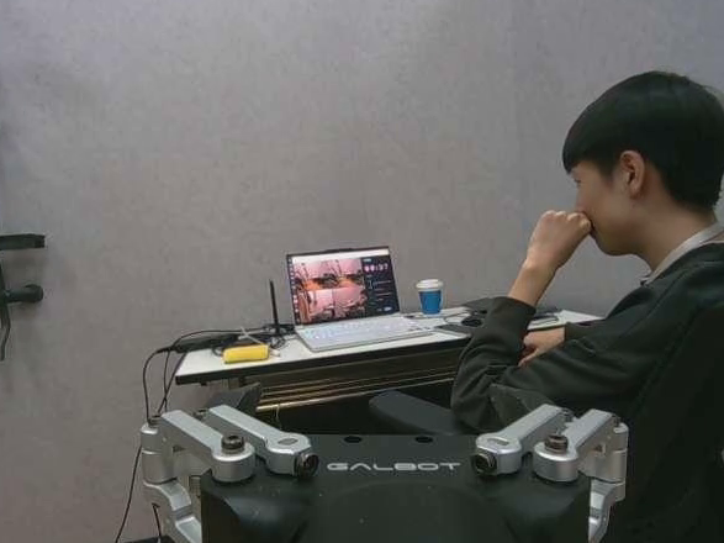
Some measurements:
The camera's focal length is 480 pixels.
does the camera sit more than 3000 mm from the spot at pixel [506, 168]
No.
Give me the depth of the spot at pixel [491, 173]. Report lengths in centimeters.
That's 185.9 cm.
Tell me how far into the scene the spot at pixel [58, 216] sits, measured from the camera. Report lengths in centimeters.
Its depth is about 151.9 cm.
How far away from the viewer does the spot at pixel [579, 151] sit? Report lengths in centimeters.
Maybe 72.0 cm.
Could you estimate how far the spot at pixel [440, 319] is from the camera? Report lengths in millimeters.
Depth: 1540 mm.
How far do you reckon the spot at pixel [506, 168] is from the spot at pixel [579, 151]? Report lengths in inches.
Around 47.1 in, point to point.
